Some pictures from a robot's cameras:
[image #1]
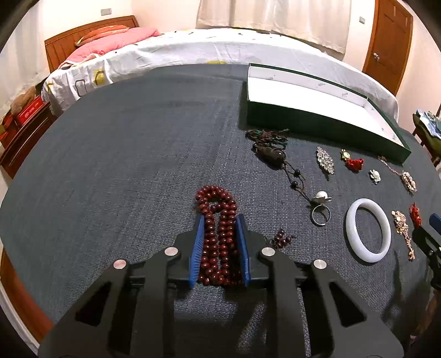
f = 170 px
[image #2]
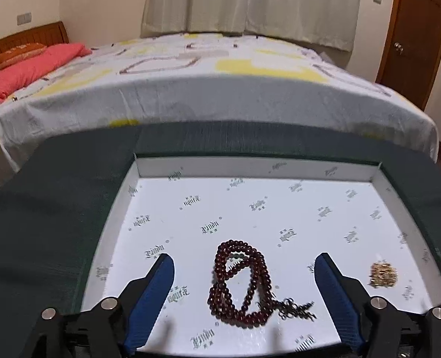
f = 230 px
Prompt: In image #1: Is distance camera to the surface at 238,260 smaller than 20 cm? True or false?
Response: true

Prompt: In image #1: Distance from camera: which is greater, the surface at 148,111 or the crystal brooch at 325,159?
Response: the surface at 148,111

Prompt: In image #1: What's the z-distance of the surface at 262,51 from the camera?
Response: approximately 44.2 cm

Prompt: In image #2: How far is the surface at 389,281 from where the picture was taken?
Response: approximately 16.0 cm

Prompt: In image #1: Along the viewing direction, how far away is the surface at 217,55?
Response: approximately 47.5 cm

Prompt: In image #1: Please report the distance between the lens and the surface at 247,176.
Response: approximately 15.7 cm

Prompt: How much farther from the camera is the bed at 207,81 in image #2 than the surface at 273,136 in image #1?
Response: 24.8 cm

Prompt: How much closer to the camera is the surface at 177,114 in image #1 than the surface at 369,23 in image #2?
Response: 109.2 cm

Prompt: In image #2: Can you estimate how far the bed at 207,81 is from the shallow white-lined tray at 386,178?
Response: approximately 36.5 cm

